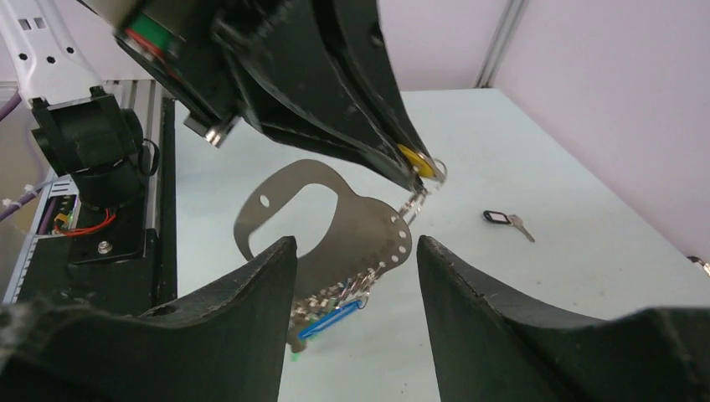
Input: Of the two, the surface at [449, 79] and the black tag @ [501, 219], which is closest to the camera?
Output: The black tag @ [501, 219]
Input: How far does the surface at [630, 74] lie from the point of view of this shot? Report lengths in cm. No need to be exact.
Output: About 59 cm
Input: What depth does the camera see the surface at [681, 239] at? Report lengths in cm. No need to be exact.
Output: About 56 cm
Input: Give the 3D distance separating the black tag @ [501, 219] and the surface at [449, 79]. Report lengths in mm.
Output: About 474 mm
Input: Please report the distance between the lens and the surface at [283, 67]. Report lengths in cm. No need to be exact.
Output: About 9 cm
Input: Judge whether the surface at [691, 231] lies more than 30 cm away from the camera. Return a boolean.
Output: True
